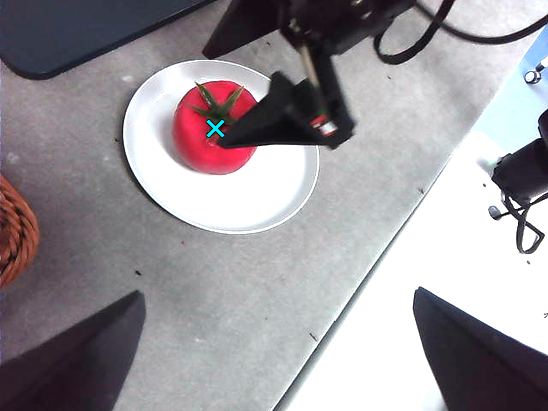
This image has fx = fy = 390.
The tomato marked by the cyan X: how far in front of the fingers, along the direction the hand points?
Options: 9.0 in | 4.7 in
9.0 in
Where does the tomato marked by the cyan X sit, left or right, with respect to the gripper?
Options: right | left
left
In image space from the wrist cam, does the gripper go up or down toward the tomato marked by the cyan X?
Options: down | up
up
